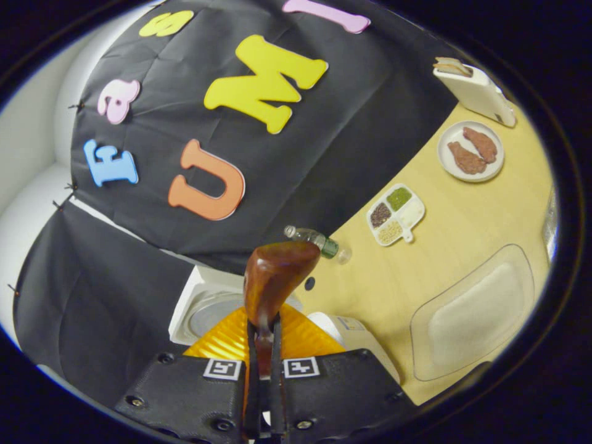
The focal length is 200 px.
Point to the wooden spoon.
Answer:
(271, 283)

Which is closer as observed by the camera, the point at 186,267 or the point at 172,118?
the point at 172,118

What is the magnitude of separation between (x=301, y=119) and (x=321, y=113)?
2.71 inches

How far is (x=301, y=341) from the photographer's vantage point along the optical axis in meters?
0.09

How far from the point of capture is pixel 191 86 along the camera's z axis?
451mm

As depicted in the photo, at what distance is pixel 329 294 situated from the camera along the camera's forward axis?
57.4cm

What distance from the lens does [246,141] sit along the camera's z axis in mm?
609

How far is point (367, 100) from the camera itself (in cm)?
49.1

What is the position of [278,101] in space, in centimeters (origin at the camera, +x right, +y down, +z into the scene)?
(-3.4, -43.5, 52.5)

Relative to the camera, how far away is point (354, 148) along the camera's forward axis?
0.61m

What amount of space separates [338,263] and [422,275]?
298 millimetres

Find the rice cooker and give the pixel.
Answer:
[206,308]

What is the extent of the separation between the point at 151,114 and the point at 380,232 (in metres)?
0.89

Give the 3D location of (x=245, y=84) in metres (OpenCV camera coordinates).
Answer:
(-0.130, -0.502, 0.476)

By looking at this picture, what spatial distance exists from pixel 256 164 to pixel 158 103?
47.6 centimetres

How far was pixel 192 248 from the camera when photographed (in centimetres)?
75.7

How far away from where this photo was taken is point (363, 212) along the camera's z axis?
62.5 cm

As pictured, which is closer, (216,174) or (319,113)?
(319,113)
